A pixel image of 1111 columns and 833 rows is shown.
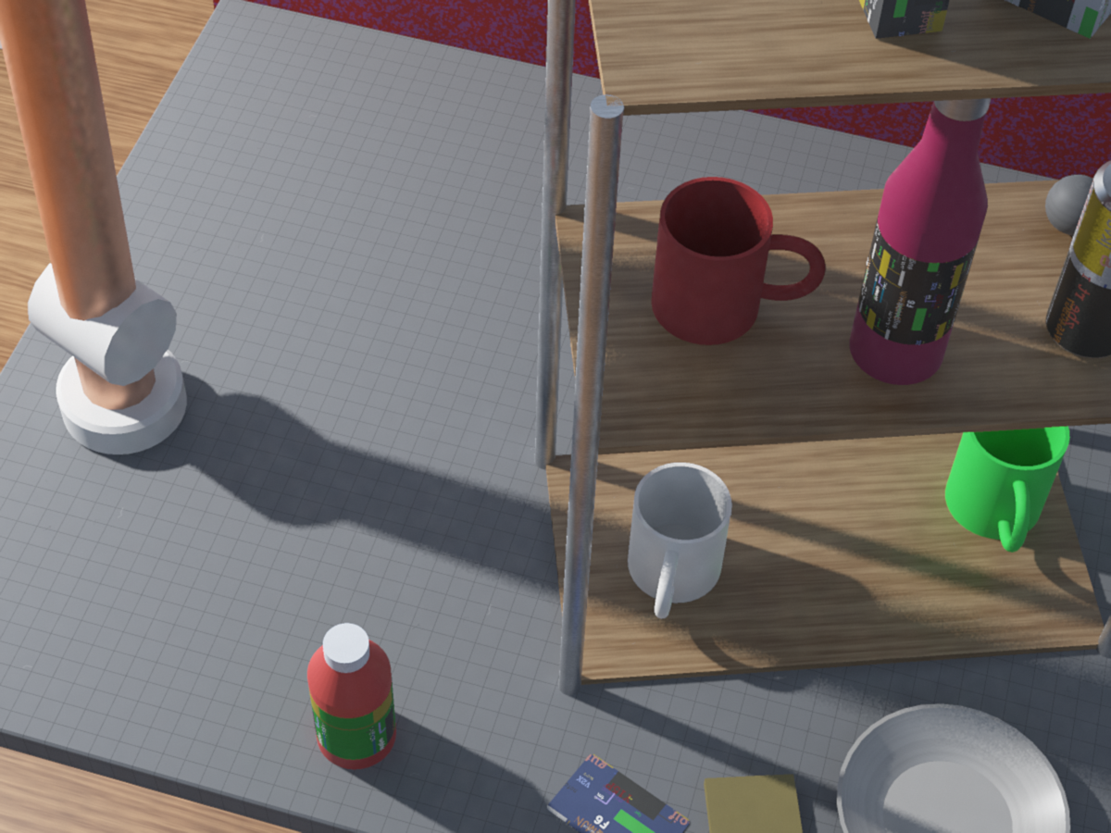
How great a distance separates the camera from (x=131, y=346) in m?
1.447

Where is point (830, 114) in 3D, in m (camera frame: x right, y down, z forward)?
(0.247, -0.271, 1.754)

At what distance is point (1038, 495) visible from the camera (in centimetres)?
145.9

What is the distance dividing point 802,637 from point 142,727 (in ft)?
1.580

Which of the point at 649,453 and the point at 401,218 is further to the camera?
the point at 401,218

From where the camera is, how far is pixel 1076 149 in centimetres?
170.5

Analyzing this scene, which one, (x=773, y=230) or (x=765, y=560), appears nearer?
(x=773, y=230)

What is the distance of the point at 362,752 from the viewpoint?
1.357m

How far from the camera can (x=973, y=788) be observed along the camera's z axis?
1.375 meters

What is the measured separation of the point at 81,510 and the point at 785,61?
2.461 ft

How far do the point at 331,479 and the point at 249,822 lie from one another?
2.691 feet

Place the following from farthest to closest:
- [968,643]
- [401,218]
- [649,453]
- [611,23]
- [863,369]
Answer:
[401,218] > [649,453] > [968,643] > [863,369] > [611,23]

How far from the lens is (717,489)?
143.2 cm

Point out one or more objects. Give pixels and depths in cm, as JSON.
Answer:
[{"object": "card", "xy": [612, 803], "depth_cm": 136.4}]

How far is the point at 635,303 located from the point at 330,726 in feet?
1.170

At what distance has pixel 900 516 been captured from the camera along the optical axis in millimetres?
1508

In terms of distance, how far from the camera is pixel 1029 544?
4.908 ft

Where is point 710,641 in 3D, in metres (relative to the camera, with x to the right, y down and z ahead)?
(0.114, 0.165, 1.437)
